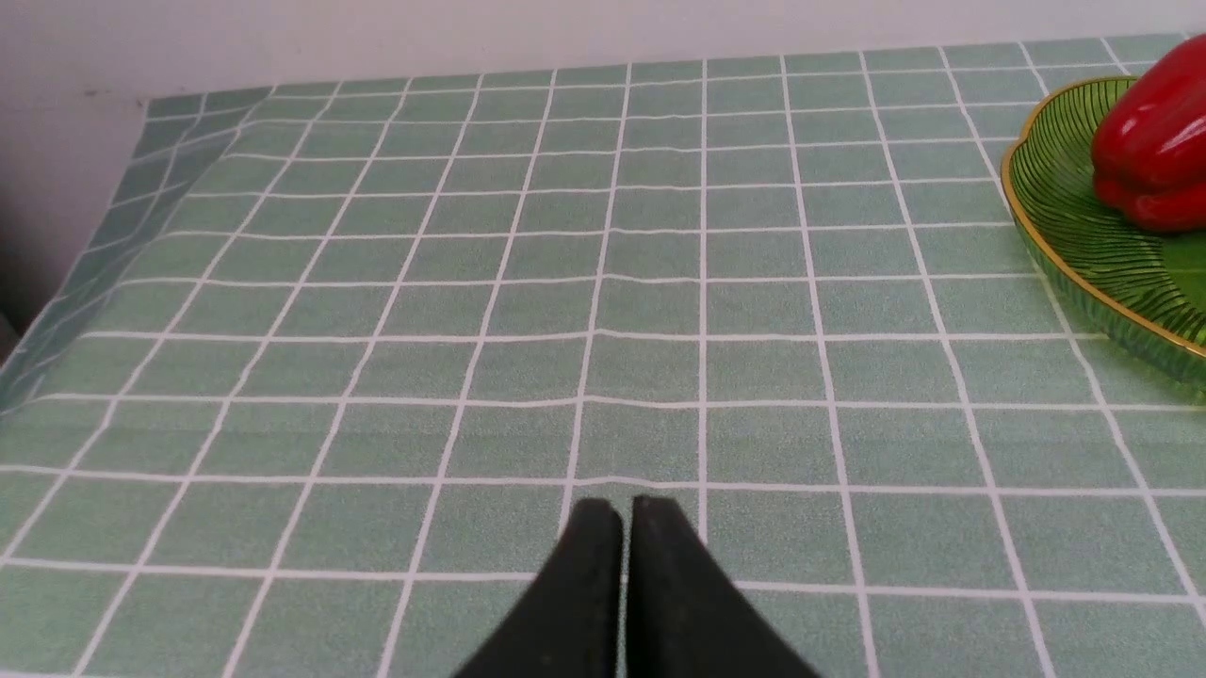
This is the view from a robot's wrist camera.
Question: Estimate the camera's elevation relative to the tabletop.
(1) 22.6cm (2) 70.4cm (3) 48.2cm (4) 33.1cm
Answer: 1

